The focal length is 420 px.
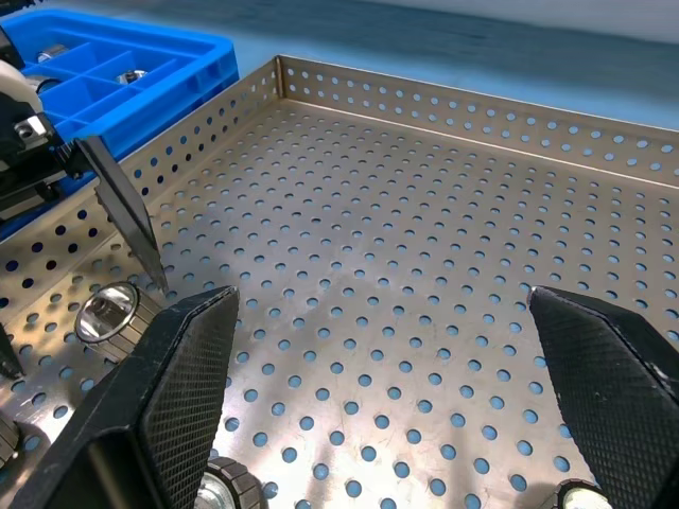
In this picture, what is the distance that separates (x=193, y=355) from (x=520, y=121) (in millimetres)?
324

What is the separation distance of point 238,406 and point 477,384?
0.375ft

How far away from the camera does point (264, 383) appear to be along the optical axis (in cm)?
20.4

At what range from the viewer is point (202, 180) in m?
0.310

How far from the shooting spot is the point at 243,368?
209 mm

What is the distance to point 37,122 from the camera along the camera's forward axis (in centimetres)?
17.6

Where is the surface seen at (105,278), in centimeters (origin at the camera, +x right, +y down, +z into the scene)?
(-13.5, 1.5, 24.9)

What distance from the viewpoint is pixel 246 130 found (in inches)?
14.01

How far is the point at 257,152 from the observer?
336mm

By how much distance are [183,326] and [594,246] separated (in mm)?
271

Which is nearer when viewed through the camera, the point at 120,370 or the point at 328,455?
the point at 120,370

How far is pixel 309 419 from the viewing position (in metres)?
0.193

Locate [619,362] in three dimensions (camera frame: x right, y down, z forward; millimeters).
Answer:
(48, 18, 69)

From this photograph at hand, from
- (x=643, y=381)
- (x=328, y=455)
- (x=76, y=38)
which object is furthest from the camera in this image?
(x=76, y=38)

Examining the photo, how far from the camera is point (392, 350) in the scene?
214 millimetres

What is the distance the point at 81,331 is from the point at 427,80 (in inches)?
14.32

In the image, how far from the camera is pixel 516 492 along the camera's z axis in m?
0.170

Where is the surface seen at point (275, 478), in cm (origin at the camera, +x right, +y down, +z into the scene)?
(-2.4, 9.5, 17.6)

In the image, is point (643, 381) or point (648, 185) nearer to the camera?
point (643, 381)

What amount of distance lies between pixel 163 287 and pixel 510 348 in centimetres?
17.8

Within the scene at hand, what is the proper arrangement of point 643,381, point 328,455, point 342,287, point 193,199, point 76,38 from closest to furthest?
point 643,381 → point 328,455 → point 342,287 → point 193,199 → point 76,38

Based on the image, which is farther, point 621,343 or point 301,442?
point 301,442

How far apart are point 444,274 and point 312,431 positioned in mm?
116
